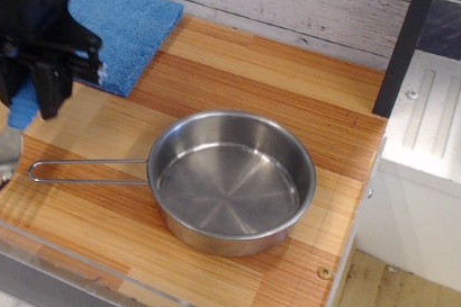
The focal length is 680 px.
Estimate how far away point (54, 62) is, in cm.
40.0
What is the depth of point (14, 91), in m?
0.445
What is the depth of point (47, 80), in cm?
40.7
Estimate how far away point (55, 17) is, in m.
0.406
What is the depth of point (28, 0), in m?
0.376
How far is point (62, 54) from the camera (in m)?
0.404
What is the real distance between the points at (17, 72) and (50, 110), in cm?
3.6
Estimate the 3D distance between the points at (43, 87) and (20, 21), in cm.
4.6
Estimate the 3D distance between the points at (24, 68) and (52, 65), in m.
0.057
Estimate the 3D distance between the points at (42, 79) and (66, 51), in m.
0.022
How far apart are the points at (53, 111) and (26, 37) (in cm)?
5.7
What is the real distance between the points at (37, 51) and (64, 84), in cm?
3.6
